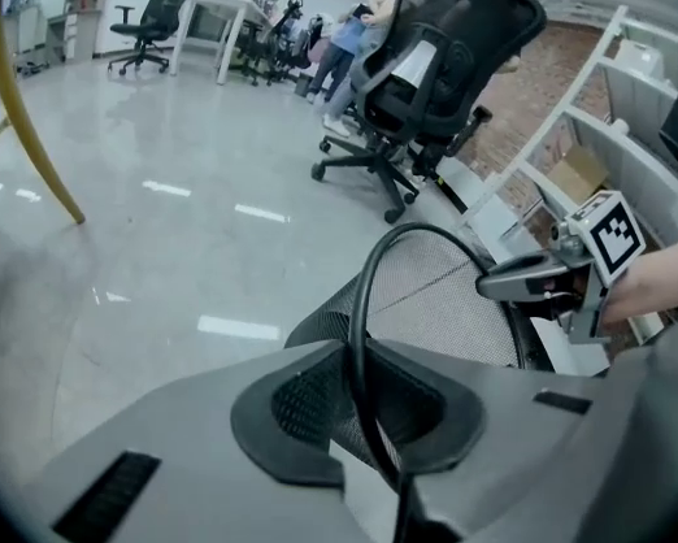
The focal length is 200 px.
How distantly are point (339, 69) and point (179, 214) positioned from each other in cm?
244.6

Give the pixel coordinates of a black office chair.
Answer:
(446, 40)

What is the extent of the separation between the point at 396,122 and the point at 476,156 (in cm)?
160.4

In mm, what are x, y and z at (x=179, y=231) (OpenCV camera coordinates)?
(-370, -83, 383)

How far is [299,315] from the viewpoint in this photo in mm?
413

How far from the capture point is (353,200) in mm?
796

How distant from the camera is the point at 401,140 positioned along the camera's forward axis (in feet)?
1.902

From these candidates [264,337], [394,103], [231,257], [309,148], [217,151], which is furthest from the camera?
[309,148]

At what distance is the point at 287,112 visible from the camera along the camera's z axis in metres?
1.204

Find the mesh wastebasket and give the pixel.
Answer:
(459, 299)

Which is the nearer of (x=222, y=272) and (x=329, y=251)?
(x=222, y=272)

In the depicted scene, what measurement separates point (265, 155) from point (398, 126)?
1.776 feet

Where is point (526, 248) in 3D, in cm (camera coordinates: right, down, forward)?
(136.5, -13.2, 107.1)

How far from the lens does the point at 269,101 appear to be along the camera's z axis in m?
1.210

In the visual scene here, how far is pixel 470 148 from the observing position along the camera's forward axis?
1.522 meters

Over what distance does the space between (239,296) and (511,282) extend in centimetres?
43.4

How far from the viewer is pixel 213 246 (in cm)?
40.7

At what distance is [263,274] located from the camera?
429mm

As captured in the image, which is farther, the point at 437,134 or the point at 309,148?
the point at 309,148
